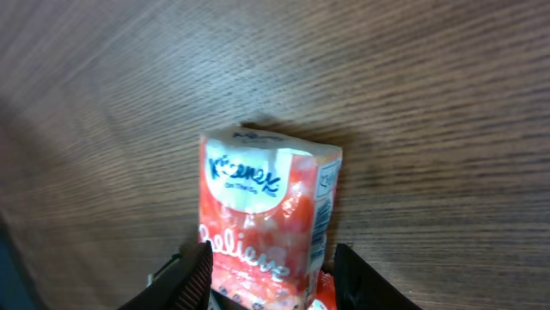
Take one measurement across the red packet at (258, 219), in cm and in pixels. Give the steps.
Physical span ≈ 5.2 cm
Edges: (200, 209), (325, 232)
Span in the image = √((325 − 200)² + (232 − 209)²) = 127 px
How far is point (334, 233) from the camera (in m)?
0.127
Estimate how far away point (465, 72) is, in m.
0.089
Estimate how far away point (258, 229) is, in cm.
10.5
